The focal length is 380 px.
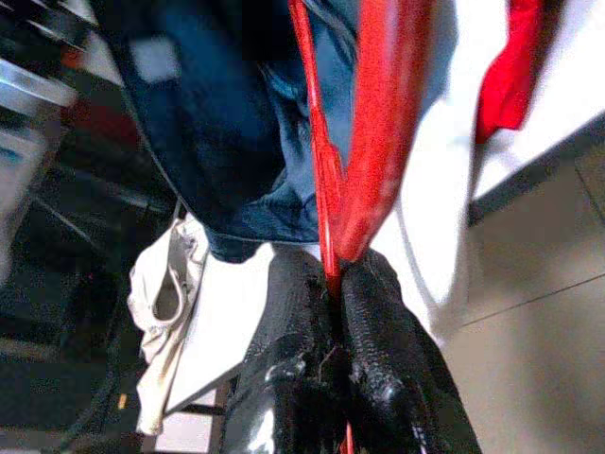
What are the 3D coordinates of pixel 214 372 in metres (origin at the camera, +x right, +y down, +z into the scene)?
(-0.116, 0.186, 0.489)

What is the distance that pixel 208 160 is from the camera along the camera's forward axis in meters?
0.24

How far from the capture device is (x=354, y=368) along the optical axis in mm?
61

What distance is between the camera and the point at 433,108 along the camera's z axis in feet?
0.60

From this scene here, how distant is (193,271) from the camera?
0.74 m

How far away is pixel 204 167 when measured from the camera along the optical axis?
0.770 ft

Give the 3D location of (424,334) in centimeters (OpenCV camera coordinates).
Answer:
(2.2, 2.0, 7.0)

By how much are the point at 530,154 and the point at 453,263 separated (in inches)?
2.35

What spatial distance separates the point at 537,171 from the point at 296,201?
13.8 cm

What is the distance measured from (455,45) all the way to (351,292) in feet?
0.48

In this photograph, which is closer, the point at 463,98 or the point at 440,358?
the point at 440,358

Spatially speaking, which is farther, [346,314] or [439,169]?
[439,169]

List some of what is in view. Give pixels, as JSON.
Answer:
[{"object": "red hanger", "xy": [377, 122]}]

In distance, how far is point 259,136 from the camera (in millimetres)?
258

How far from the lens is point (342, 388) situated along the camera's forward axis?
61 millimetres

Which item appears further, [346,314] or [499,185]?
[499,185]

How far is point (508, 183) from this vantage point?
0.17 m
